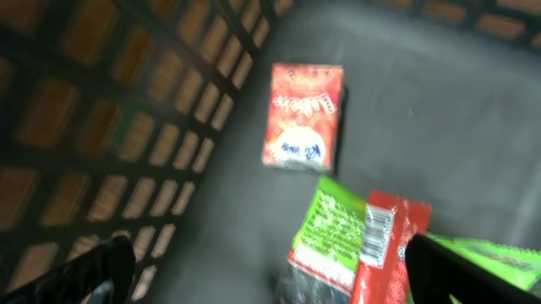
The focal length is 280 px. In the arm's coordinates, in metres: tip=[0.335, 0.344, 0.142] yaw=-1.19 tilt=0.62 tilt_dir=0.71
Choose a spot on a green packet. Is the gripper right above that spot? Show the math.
Green packet: at (327, 241)
Spot straight below the gripper: (304, 216)
Error right in the image ≈ 0.018 m
Error up in the image ≈ -0.015 m
Image right, in the arm's axes = (cos(yaw), sin(yaw)) = (cos(-1.19), sin(-1.19)) = (0.372, -0.928)
Image up, in the arm's axes = (-sin(yaw), cos(yaw)) = (0.928, 0.372)
Move = error right × image right + error up × image up = 0.018 × (0.372, -0.928) + (-0.015) × (0.928, 0.372) = (-0.007, -0.022) m
Goal = tip + move = (0.335, 0.344) + (-0.007, -0.022) = (0.328, 0.322) m
Length of the move = √((-0.007)² + (-0.022)²) = 0.023 m
Lined up (within 0.02 m)? 0.023 ≥ 0.02, so no
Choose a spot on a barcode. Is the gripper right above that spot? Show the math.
Barcode: at (378, 220)
Spot straight below the gripper: (304, 216)
Error right in the image ≈ 0.048 m
Error up in the image ≈ 0.002 m
Image right, in the arm's axes = (cos(yaw), sin(yaw)) = (cos(-1.19), sin(-1.19)) = (0.372, -0.928)
Image up, in the arm's axes = (-sin(yaw), cos(yaw)) = (0.928, 0.372)
Move = error right × image right + error up × image up = 0.048 × (0.372, -0.928) + 0.002 × (0.928, 0.372) = (0.020, -0.044) m
Goal = tip + move = (0.335, 0.344) + (0.020, -0.044) = (0.355, 0.300) m
Length of the move = √(0.020² + (-0.044)²) = 0.048 m
Lined up (within 0.02 m)? 0.048 ≥ 0.02, so no
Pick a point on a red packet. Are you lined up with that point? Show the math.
Red packet: at (307, 84)
Spot straight below the gripper: (304, 216)
Error right in the image ≈ 0.006 m
Error up in the image ≈ 0.096 m
Image right, in the arm's axes = (cos(yaw), sin(yaw)) = (cos(-1.19), sin(-1.19)) = (0.372, -0.928)
Image up, in the arm's axes = (-sin(yaw), cos(yaw)) = (0.928, 0.372)
Move = error right × image right + error up × image up = 0.006 × (0.372, -0.928) + 0.096 × (0.928, 0.372) = (0.091, 0.030) m
Goal = tip + move = (0.335, 0.344) + (0.091, 0.030) = (0.426, 0.374) m
Length of the move = √(0.091² + 0.030²) = 0.096 m
Lined up (within 0.02 m)? 0.096 ≥ 0.02, so no
